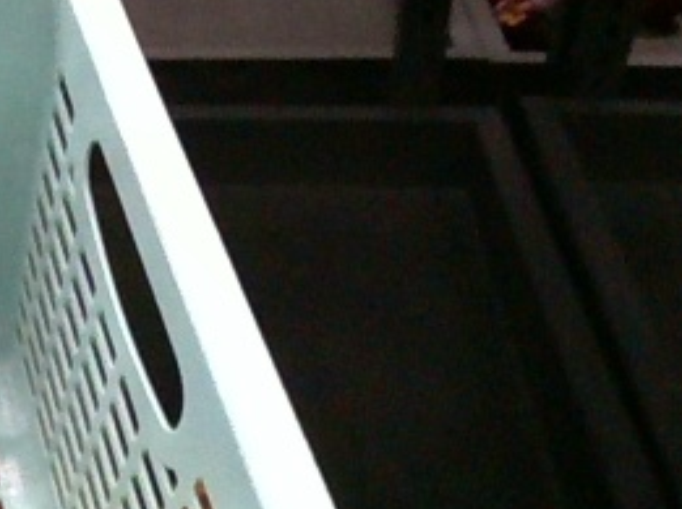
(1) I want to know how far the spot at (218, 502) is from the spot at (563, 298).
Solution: That's roughly 46.8cm.
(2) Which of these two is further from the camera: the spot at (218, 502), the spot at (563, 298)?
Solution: The spot at (563, 298), it's more distant.
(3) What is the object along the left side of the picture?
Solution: It is a pale green basket with slotted sides and a handle hole.
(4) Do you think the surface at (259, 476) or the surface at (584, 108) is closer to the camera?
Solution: Pretty sure it's the surface at (259, 476).
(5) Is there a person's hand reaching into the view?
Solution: No, there isn't.
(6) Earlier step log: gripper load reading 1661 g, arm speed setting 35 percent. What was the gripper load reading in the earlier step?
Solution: The gripper load reading was 1661 g.
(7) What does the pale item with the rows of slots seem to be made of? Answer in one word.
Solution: Plastic
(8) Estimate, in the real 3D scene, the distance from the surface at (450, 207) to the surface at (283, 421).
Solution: roughly 64.8cm
